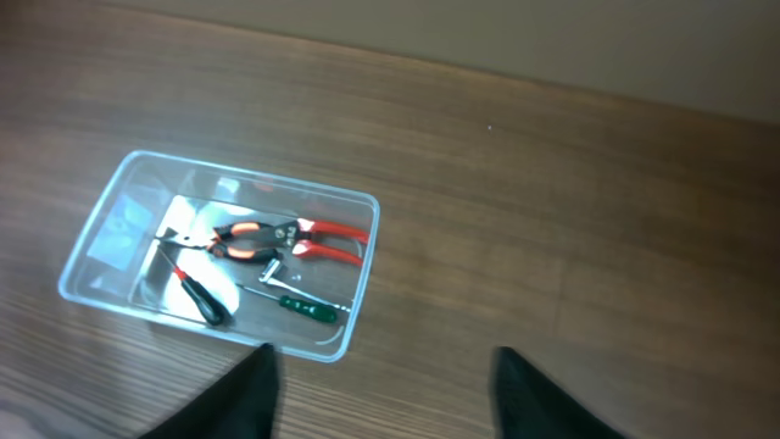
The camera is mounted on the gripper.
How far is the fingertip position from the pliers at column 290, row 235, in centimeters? 43.2
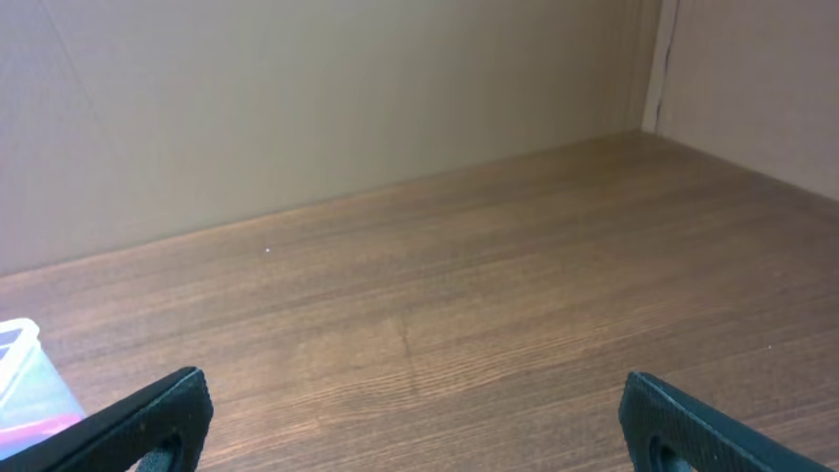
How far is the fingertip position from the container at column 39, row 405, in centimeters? 32.3
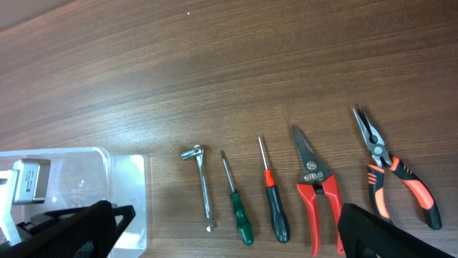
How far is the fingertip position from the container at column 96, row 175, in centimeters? 40.1
